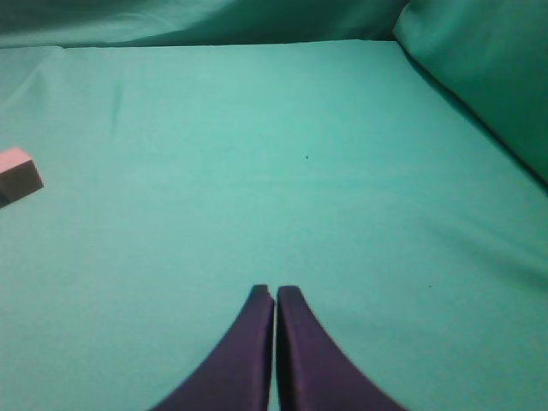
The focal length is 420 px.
[request] nearer the camera? point (336, 109) or point (402, 184)
[reply] point (402, 184)
[request] Tell me the distance between point (111, 252) and point (501, 191). A rough figure will do.
[reply] 323mm
[request] Which is nearer to us in this shot, point (265, 229) or point (398, 136)?
[reply] point (265, 229)
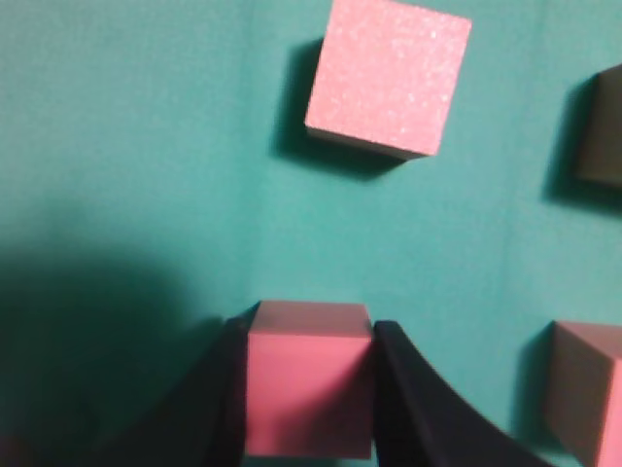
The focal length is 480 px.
[request] nearer the camera? point (80, 98) or point (286, 346)
[reply] point (286, 346)
[request] Tell me the distance between point (508, 32) and point (219, 21). A rough figure will do.
[reply] 79mm
